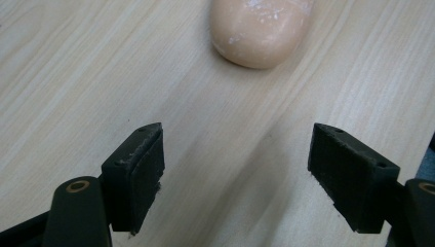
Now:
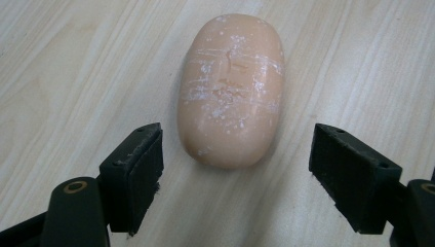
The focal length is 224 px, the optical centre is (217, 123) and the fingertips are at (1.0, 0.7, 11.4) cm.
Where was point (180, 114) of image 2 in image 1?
[214, 7]
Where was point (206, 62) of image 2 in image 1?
out of view
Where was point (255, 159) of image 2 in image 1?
[284, 55]
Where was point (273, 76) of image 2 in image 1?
out of view
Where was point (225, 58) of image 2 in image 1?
out of view
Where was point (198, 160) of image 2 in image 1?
[227, 51]
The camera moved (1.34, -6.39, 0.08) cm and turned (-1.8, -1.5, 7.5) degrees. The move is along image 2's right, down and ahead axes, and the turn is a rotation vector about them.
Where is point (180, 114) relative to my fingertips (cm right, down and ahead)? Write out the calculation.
In image 1: (214, 7)
Lens distortion: small
Without the rotation = (214, 7) rotated by (1.8, 1.5, -7.5) degrees = (204, -1)
Disparity in y = -1 - 114 = -115 px
Pixels from centre = -1 - 123 = -124 px
Depth = (focal length · move down - pixels from centre · move ahead) / disparity = (224 · (-6.39) - (-124) · 0.08) / (-115) = (-1431.36 - (-9.92)) / (-115) = -1421.44 / (-115) = 12.4 cm
Right of the camera = (x - centre x) · depth / focal length = (180 - 217) · 12.4 / 224 = -2.0 cm
Down from the camera = (y - centre y) · depth / focal length = (114 - 123) · 12.4 / 224 = -0.5 cm
From the fingertips = (right, down, depth) - fingertips = (-2.0, -0.5, 12.4) - (1.0, 0.7, 11.4) = (-3.0, -1.2, 1.0) cm
Would closing now pinch that exact spot? maybe
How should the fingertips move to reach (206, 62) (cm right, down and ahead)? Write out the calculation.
In image 1: out of view, so can't triangulate
Estimated depth ≈ 12.1 cm
Right of the camera = (x - centre x) · depth / focal length = (206 - 217) · 12.1 / 224 = -0.6 cm
Down from the camera = (y - centre y) · depth / focal length = (62 - 123) · 12.1 / 224 = -3.3 cm
From the fingertips = (right, down, depth) - fingertips = (-0.6, -3.3, 12.1) - (1.0, 0.7, 11.4) = (-1.6, -4.0, 0.7) cm
Would closing now pinch that exact spot? no
